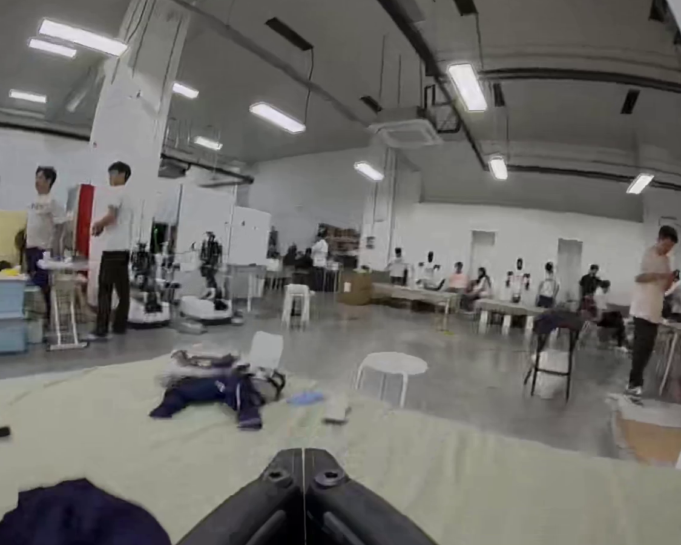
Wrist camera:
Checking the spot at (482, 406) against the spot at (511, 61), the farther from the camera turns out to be the spot at (511, 61).
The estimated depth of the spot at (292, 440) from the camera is 2.4 ft.
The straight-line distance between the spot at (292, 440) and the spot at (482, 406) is 6.8 ft.
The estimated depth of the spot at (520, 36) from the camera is 15.7 ft.
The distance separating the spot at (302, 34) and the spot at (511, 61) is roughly 13.4 ft.
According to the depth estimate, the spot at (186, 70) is 22.2 ft from the camera.
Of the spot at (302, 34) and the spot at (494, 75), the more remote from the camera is the spot at (302, 34).
